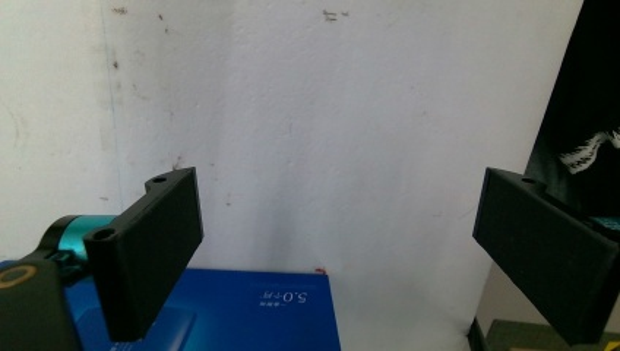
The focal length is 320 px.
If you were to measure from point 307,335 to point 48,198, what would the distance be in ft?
0.677

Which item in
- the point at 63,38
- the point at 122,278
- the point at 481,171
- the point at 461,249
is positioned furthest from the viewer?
the point at 461,249

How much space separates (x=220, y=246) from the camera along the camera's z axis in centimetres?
24.8

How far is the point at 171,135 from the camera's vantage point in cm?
21.6

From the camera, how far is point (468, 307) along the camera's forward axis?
28.8cm

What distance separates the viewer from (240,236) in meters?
0.246

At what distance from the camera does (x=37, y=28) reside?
18.9 centimetres

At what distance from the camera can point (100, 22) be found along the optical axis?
19.0 centimetres

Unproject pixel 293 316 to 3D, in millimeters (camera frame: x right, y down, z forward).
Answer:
(-11, 95, 214)

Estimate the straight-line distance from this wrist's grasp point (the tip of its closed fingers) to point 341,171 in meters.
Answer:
0.121

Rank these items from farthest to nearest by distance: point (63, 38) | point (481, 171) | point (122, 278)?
point (481, 171) → point (63, 38) → point (122, 278)

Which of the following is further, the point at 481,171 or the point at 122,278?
the point at 481,171

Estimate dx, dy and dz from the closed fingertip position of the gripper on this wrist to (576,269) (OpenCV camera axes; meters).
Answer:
(0.048, 0.013, -0.046)

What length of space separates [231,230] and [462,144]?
0.185m

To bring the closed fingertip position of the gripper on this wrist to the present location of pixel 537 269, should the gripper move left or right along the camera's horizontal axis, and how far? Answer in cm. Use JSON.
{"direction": "right", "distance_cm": 4.7}

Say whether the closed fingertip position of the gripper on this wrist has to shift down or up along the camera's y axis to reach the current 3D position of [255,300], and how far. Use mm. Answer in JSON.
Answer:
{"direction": "down", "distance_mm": 81}

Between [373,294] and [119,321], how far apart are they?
0.240 m

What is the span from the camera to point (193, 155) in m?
0.222

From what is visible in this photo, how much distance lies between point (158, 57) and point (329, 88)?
0.363 ft

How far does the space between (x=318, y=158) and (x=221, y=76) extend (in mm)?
85

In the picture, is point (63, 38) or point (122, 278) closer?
point (122, 278)

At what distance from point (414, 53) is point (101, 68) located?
0.201 meters

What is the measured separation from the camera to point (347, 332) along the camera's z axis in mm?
288

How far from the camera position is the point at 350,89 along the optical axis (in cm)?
21.4

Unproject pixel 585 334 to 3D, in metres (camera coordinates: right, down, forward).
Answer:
(0.058, 0.033, 0.067)

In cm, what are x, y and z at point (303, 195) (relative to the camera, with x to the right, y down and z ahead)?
(-0.5, 1.5, 23.8)

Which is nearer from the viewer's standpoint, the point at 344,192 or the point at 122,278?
the point at 122,278
